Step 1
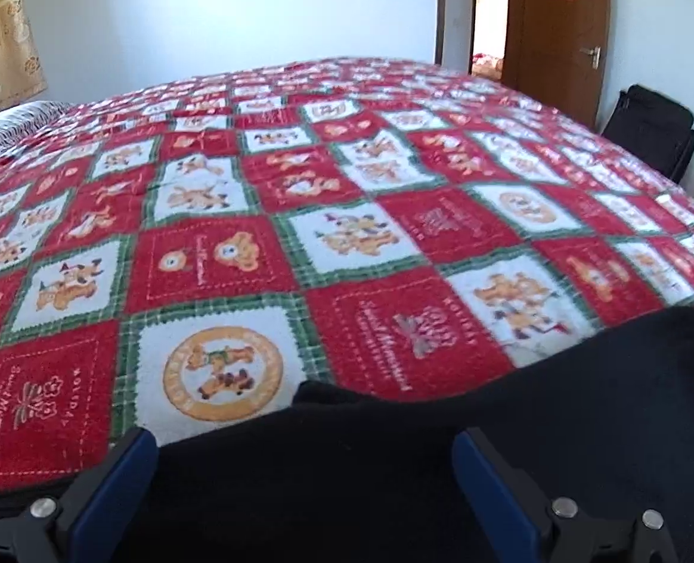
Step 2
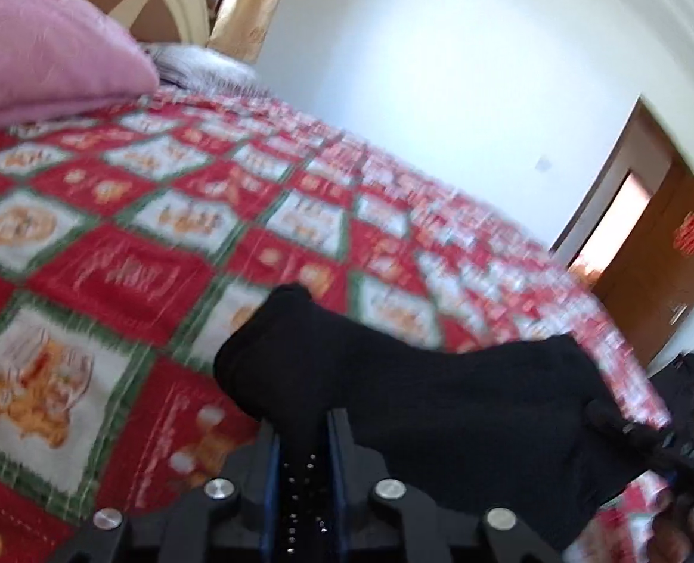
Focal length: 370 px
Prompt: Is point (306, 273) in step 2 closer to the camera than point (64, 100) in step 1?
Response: yep

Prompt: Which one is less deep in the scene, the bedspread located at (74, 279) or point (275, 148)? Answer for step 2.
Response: the bedspread located at (74, 279)

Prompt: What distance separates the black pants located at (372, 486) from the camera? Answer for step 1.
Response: 0.097 m

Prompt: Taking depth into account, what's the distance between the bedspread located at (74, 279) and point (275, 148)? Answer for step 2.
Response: 0.535 m

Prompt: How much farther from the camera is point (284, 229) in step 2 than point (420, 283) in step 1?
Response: 0.152 m

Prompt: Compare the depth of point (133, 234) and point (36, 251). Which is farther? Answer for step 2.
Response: point (133, 234)

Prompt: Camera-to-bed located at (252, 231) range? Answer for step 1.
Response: 0.241 m

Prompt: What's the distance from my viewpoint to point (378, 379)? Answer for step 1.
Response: 0.153 m

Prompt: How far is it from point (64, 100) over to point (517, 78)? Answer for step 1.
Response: 3.199 m

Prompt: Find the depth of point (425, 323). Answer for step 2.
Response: 0.352 m

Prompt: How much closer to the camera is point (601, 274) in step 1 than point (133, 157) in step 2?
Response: 0.101 m

